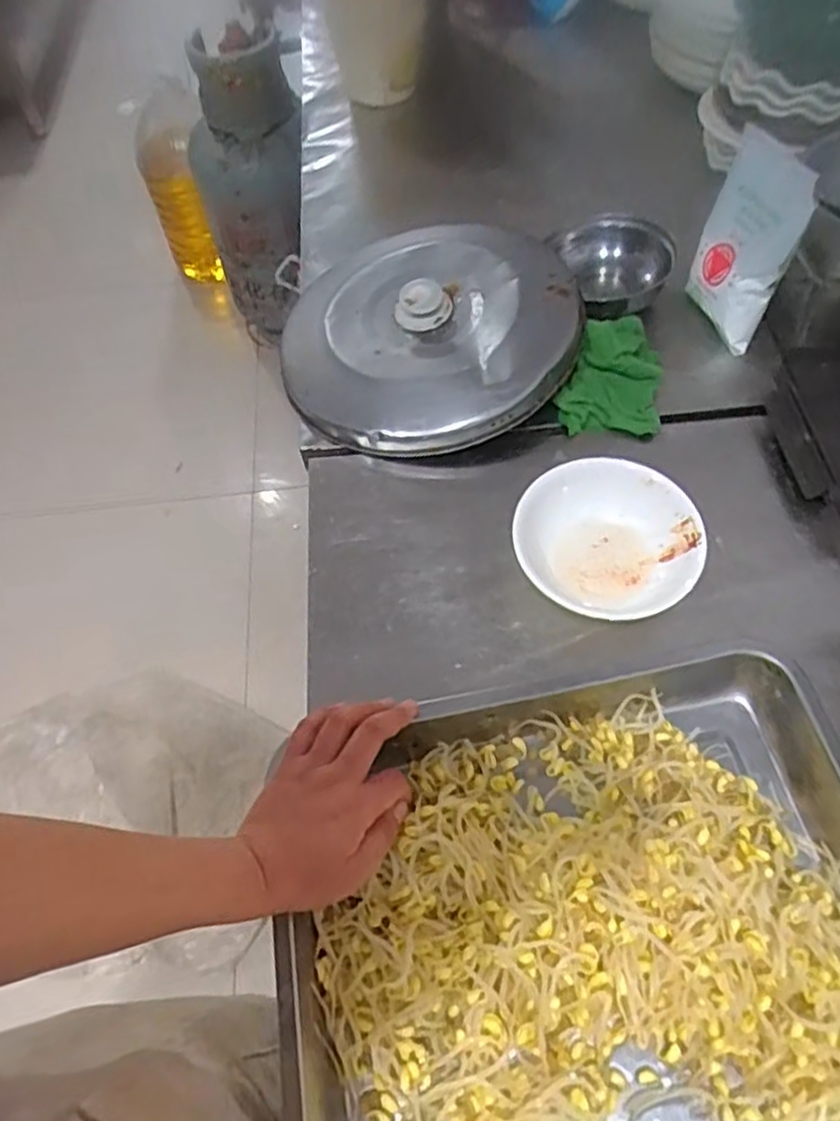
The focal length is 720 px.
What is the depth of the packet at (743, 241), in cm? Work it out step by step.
Endpoints: (790, 149), (714, 328)
True size ≈ 20.2 cm
Size in pixels = √((790 - 714)² + (328 - 149)²) = 194 px
Distance from the camera = focal length · true size / size in pixels = 720 · 20.2 / 194 = 75.0 cm
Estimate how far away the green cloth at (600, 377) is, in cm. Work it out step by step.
Endpoints: (630, 315), (631, 437)
True size ≈ 12.4 cm
Size in pixels = √((631 - 630)² + (437 - 315)²) = 122 px
Distance from the camera = focal length · true size / size in pixels = 720 · 12.4 / 122 = 73.2 cm
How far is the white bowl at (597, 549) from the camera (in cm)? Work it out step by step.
Endpoints: (512, 539), (707, 540)
True size ≈ 16.4 cm
Size in pixels = √((707 - 512)² + (540 - 539)²) = 195 px
Distance from the camera = focal length · true size / size in pixels = 720 · 16.4 / 195 = 60.6 cm
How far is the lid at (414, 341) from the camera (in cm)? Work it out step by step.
Endpoints: (279, 345), (580, 343)
True size ≈ 31.1 cm
Size in pixels = √((580 - 279)² + (345 - 343)²) = 301 px
Distance from the camera = focal length · true size / size in pixels = 720 · 31.1 / 301 = 74.4 cm
